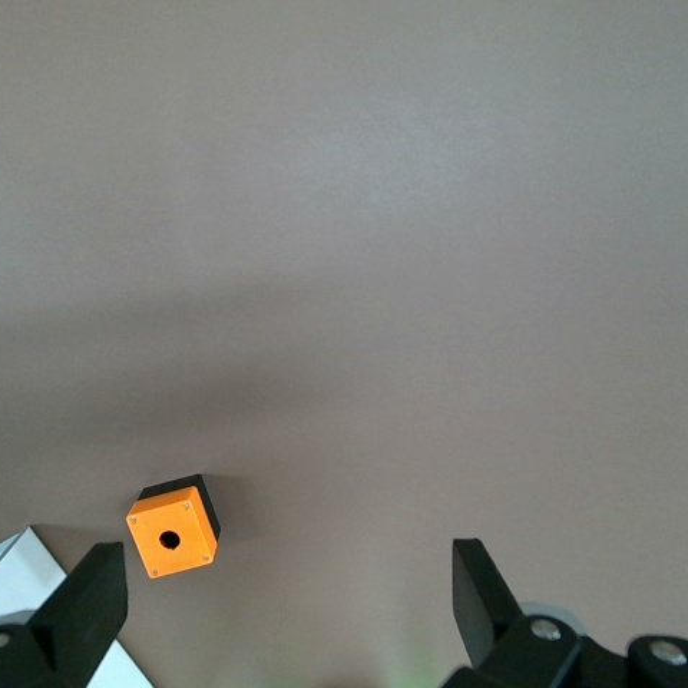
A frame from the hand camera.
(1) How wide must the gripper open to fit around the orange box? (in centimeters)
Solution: Best guess: 8.9cm.
